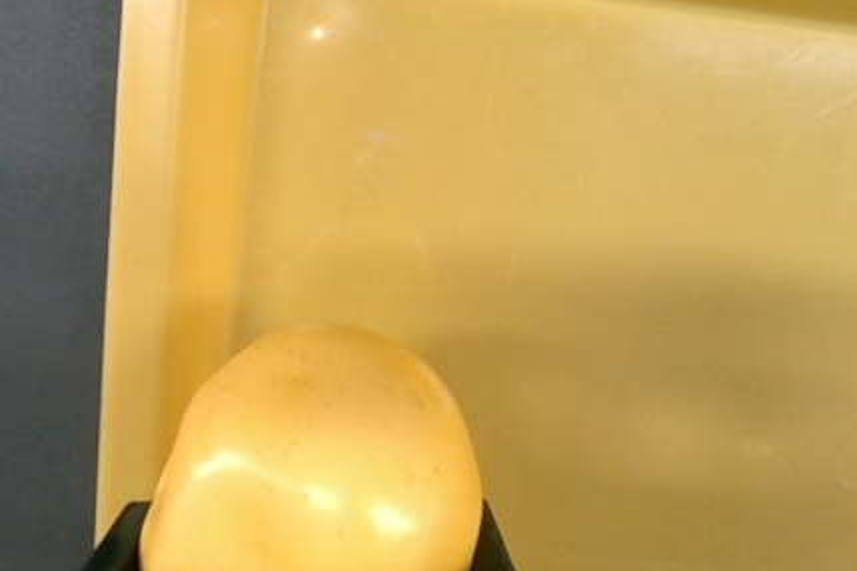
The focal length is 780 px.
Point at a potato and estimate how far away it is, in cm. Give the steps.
Position in the image: (314, 490)
Edges: (140, 537), (476, 537)
Span in the image = 476 - 140 = 336 px
Real span ~ 5.7 cm
Depth = focal length * real span / span in the image = 780 * 5.7 / 336 = 13.2 cm
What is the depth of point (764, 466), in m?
0.207
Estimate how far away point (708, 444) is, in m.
0.206
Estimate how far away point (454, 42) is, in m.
0.186
